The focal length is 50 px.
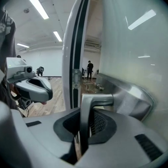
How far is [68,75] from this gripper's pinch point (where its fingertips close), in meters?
0.13

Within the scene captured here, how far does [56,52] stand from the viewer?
4.00 m

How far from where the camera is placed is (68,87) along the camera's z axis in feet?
0.66

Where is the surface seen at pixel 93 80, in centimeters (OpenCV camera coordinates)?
(83.7, -33.9, 436.6)

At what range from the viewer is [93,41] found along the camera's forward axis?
3.24 metres

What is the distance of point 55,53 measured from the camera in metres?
4.03

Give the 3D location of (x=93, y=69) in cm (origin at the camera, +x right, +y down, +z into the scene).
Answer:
(99.7, -147.8, 493.3)

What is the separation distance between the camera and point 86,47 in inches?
145.72

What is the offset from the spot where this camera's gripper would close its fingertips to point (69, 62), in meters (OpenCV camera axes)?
(-0.052, -0.134, 0.067)

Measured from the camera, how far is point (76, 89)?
0.746 ft

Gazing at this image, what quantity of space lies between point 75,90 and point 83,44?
0.20 metres

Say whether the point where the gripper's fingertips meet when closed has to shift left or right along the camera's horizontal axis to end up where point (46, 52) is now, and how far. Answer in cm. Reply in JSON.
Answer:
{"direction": "left", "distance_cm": 378.0}

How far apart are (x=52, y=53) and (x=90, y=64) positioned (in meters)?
3.91

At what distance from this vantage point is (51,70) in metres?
4.38

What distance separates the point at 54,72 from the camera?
446.7cm

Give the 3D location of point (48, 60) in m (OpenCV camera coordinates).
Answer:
(-3.605, -2.324, 4.054)

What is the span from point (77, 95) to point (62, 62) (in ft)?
0.52

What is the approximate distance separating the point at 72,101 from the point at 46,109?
64.38 inches

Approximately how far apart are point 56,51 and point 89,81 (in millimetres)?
4255

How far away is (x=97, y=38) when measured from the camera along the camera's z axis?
2785mm

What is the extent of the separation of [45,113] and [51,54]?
5.17 meters

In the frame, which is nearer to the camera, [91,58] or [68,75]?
[68,75]
